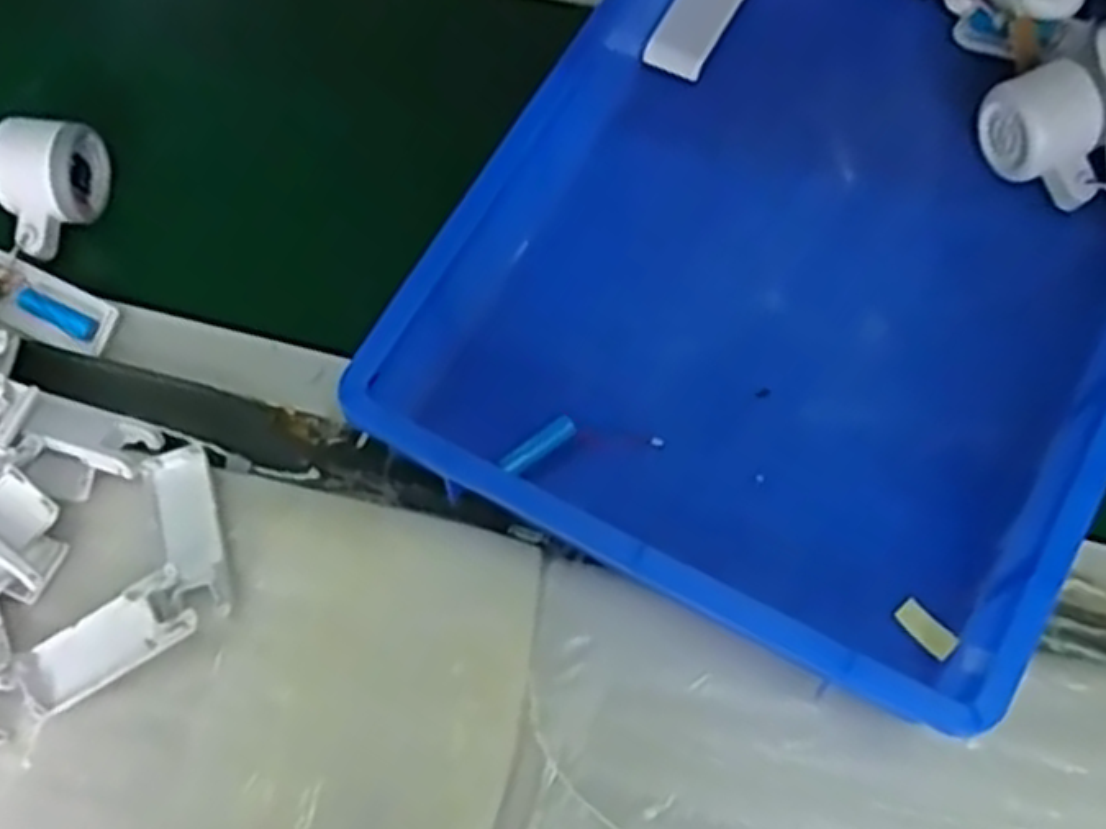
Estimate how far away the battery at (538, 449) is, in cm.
62.5
